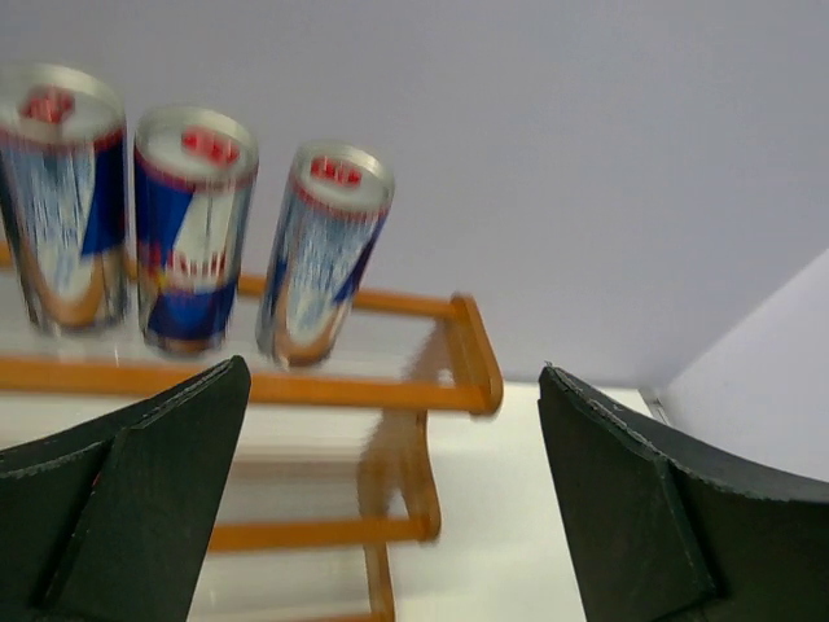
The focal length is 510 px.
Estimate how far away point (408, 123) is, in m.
0.455
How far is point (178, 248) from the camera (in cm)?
23.6
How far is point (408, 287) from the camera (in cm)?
61.1
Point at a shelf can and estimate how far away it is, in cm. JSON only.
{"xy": [197, 158], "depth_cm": 22.0}
